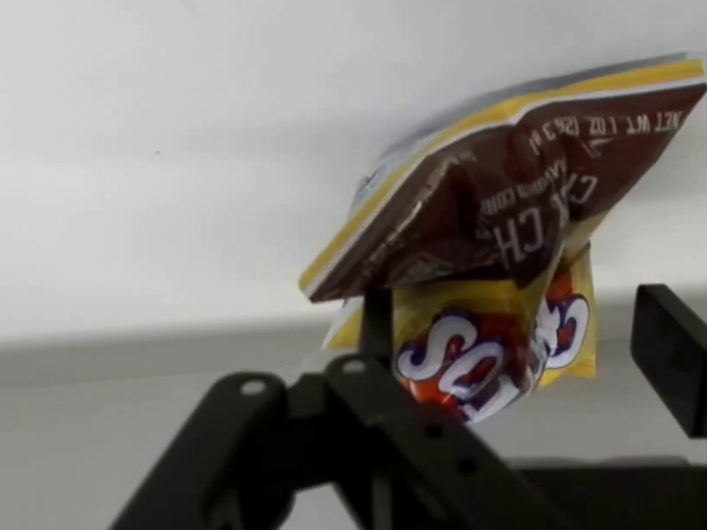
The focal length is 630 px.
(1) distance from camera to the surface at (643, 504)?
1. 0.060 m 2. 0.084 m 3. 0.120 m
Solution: 2. 0.084 m
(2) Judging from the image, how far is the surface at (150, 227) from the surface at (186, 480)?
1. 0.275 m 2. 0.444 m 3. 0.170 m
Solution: 3. 0.170 m
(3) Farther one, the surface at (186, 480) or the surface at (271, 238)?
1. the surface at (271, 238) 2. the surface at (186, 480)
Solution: 1. the surface at (271, 238)
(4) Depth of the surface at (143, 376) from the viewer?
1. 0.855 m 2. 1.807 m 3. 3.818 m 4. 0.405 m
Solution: 4. 0.405 m
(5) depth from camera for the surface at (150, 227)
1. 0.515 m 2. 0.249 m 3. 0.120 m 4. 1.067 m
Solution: 2. 0.249 m
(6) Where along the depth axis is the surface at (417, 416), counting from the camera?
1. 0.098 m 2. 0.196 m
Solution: 1. 0.098 m
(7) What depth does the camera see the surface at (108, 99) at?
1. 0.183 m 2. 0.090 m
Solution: 1. 0.183 m
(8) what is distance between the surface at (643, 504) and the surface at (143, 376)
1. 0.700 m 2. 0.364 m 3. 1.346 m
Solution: 2. 0.364 m
